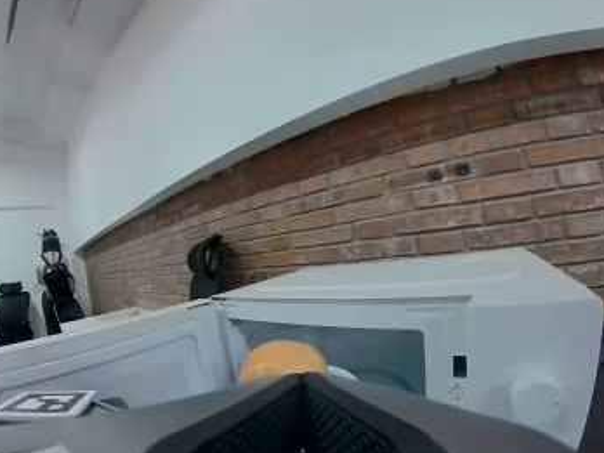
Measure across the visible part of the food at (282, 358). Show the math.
True span: about 8.2 cm
Endpoints: (243, 363), (321, 355)
Span in the image = sqrt((321 - 243)^2 + (363 - 355)^2) = 78 px
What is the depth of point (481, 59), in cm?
44.2
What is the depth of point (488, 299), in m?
0.172
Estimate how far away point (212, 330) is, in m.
0.352
